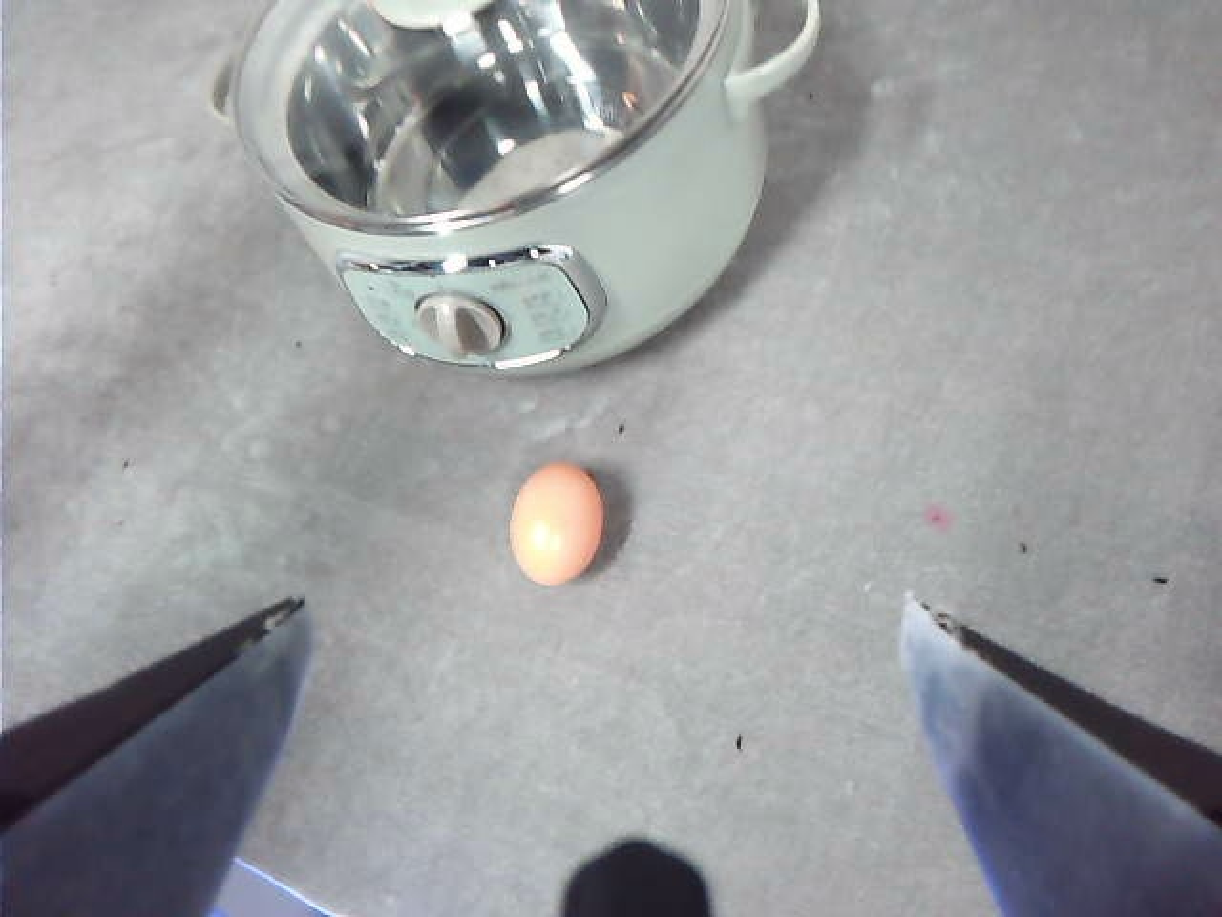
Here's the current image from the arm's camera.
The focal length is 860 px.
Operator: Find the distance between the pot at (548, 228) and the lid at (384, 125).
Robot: 6.8 inches.
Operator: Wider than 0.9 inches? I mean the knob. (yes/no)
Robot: Yes.
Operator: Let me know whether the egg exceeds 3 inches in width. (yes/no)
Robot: No.
